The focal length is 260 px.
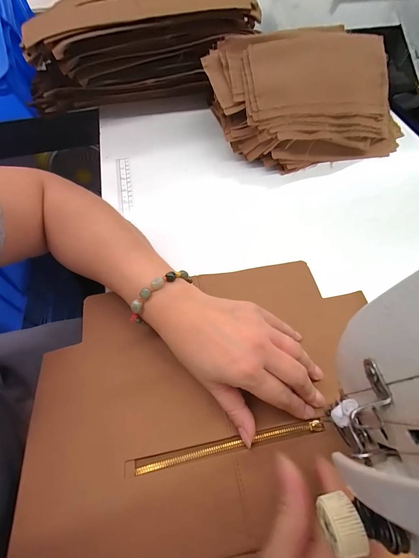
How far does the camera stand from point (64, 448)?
0.726ft

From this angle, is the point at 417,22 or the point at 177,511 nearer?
the point at 177,511

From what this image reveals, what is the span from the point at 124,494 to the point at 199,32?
24.37 inches

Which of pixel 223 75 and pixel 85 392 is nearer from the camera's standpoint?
pixel 85 392

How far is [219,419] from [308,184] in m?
0.36

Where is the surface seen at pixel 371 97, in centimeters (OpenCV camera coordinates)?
(23.8, -26.7, 38.1)

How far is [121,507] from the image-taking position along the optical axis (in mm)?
201

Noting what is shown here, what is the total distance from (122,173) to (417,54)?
894 millimetres

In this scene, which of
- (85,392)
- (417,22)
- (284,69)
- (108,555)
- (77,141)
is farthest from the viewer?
(417,22)

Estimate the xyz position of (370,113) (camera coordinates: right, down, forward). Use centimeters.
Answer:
(24.2, -24.9, 38.9)

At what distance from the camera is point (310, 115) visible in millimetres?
371

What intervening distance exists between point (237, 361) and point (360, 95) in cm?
42.1

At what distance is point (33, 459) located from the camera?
0.717ft

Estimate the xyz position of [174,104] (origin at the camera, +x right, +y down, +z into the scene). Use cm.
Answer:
(-6.6, -33.1, 49.1)

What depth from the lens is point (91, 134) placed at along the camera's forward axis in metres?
0.54

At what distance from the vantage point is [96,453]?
0.710ft

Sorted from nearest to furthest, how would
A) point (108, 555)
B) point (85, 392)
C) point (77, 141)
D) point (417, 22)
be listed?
1. point (108, 555)
2. point (85, 392)
3. point (77, 141)
4. point (417, 22)

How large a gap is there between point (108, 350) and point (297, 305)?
0.21 metres

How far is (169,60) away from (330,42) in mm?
250

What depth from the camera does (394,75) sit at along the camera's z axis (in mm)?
749

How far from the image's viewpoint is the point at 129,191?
0.38 meters

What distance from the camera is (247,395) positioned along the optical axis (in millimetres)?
240
